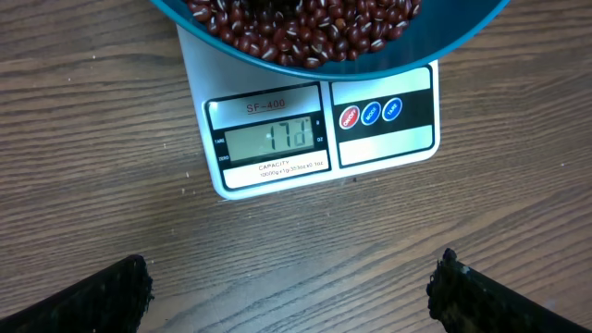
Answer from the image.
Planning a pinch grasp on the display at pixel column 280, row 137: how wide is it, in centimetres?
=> 1.8 centimetres.
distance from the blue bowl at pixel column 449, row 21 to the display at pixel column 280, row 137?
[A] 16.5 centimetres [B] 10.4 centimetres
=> B
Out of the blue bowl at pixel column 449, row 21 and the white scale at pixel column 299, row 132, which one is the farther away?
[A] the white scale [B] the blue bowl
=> A
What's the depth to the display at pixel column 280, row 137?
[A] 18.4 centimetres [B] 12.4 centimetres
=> A
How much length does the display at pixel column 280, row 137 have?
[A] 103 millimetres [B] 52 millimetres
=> B
